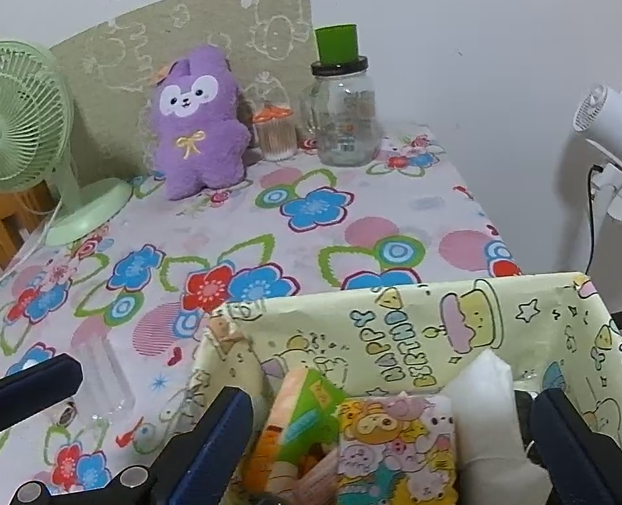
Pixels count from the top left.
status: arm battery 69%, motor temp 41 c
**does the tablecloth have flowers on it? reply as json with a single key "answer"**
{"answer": "yes"}

**For this image, determine the depth of pixel (x=298, y=175). In m, please. Digits only.**
0.542

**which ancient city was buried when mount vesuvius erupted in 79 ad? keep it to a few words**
pompeii, in italy

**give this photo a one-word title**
tabletop

**How far apart are the yellow basket located at (x=427, y=347) and the point located at (x=329, y=229) in real space, point to point? In m, please. Digits only.**
0.236

**Is the purple plush toy located at (x=197, y=124) farther from the camera than the yellow basket located at (x=427, y=347), or is it the other way around?**
purple plush toy

**The point located at (x=329, y=229) and the point located at (x=493, y=426): which of them is farther from the lens?**
point located at (x=329, y=229)

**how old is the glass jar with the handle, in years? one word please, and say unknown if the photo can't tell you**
unknown

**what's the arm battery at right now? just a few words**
it's at 69%

